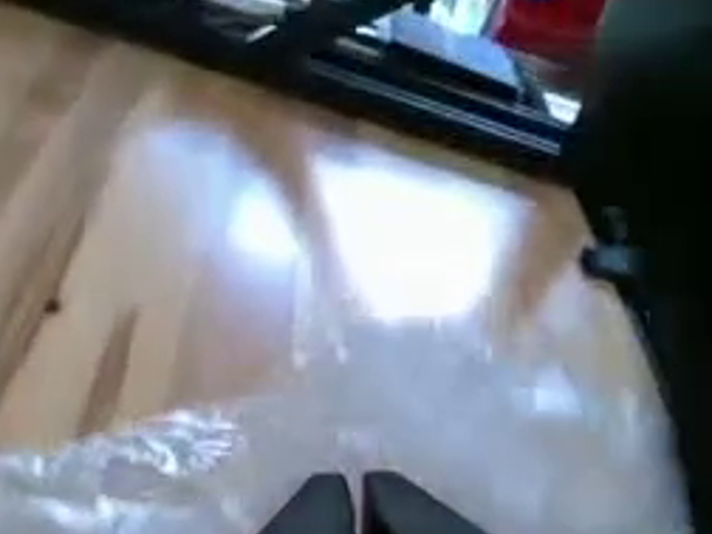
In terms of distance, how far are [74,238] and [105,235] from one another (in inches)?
0.60

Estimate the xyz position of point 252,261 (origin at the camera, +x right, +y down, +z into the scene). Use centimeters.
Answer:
(-4.9, -0.2, 42.9)

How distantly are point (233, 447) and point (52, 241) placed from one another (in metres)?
0.136

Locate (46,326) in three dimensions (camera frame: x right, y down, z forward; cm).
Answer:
(-11.7, 2.2, 33.6)

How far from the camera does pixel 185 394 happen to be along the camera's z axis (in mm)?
332

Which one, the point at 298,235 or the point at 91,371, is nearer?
the point at 91,371

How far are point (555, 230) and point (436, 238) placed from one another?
106 millimetres

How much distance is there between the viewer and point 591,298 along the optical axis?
1.713 feet

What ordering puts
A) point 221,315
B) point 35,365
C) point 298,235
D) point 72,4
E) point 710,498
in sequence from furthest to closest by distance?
point 72,4 → point 298,235 → point 221,315 → point 35,365 → point 710,498

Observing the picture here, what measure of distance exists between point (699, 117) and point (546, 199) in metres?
0.518

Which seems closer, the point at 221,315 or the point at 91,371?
the point at 91,371

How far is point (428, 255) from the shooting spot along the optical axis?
0.496 m

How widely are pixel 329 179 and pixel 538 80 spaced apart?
0.267 meters

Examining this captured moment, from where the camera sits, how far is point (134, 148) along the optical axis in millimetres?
482

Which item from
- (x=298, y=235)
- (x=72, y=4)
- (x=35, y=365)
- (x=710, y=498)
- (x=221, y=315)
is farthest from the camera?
(x=72, y=4)

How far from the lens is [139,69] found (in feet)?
1.888

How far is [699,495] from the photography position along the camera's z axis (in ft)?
0.379

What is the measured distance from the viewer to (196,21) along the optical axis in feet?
2.005

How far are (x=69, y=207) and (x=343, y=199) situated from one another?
0.538ft

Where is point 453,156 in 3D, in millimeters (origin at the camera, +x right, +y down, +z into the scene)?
(63, -72, 632)

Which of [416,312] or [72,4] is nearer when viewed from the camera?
[416,312]

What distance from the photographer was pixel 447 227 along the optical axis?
53.3cm

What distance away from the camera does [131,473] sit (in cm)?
28.5
